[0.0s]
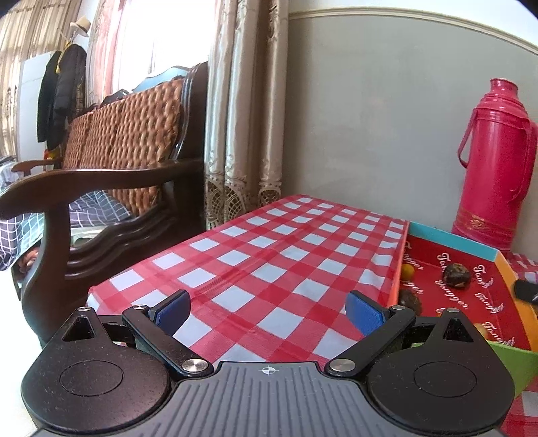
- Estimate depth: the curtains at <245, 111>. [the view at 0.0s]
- Maybe 56.1 cm.
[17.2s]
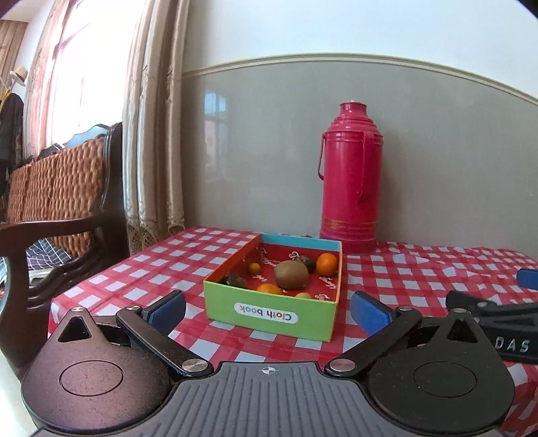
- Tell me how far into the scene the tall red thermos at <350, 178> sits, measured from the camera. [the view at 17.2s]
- 52.4 cm or so.
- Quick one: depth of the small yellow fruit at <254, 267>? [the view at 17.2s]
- About 44.9 cm from the camera.
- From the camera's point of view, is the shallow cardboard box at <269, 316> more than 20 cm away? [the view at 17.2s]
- Yes.
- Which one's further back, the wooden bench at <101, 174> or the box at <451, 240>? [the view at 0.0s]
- I think the wooden bench.
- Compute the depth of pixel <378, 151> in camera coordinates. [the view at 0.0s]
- That's 54.4 cm.
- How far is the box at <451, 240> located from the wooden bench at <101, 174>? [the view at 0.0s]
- My estimate is 65.8 cm.
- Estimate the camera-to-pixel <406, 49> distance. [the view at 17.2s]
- Close to 52.1 cm.
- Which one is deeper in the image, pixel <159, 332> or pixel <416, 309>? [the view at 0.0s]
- I think pixel <416, 309>.
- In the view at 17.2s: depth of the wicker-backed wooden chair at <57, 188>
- About 84.8 cm.
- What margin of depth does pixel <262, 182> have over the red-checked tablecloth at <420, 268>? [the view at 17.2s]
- The gap is 28.0 cm.
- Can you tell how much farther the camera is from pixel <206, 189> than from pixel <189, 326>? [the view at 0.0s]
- Just about 45.2 cm.
